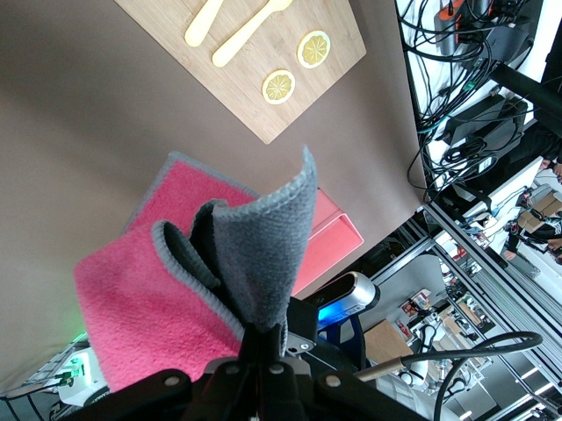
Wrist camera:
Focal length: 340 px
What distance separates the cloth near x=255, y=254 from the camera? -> Its depth is about 14.0 cm.
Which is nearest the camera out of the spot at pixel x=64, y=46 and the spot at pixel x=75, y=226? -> The closer one is the spot at pixel x=64, y=46.
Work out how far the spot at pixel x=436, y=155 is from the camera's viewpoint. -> I'd estimate 115.4 cm.
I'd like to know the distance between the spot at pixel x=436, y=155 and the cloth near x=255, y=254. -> roughly 116.6 cm
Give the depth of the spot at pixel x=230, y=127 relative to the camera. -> 59.0 cm from the camera.
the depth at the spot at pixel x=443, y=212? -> I'd estimate 146.3 cm.
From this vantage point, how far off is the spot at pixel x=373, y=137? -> 86.1 cm from the camera.
